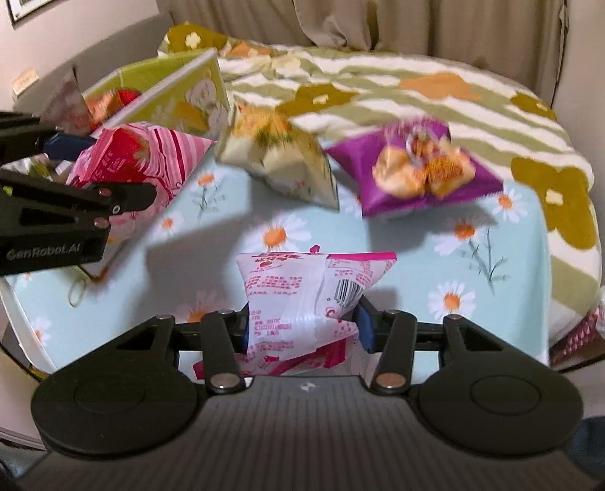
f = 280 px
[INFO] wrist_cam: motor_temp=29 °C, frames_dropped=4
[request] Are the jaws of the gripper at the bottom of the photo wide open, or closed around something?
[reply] Closed around a snack bag
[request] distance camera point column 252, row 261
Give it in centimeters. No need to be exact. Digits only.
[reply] 13
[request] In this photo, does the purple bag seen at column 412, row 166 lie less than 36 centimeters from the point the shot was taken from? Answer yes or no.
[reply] Yes
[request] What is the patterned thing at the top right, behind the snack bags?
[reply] A striped, flowered blanket on a bed
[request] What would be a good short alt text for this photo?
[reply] Grippers handling snack bags on a daisy-print surface
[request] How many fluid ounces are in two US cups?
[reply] 16 fluid ounces
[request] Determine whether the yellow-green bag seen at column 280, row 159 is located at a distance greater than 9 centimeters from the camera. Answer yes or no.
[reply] Yes
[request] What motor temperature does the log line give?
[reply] 29 °C
